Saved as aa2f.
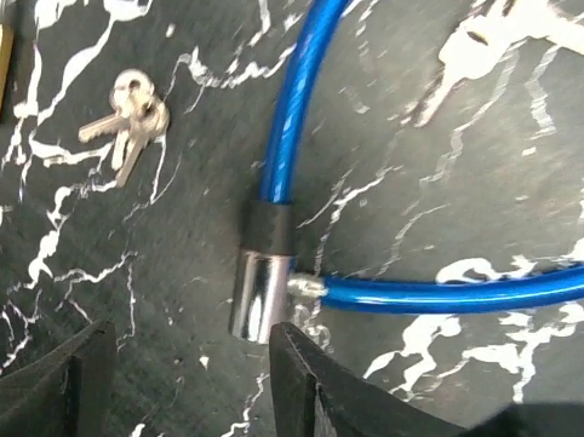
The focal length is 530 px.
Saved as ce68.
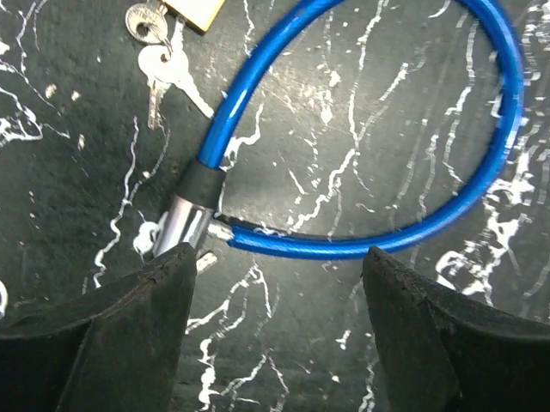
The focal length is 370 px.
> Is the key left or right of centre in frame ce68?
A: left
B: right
A
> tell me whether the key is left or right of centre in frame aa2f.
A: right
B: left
A
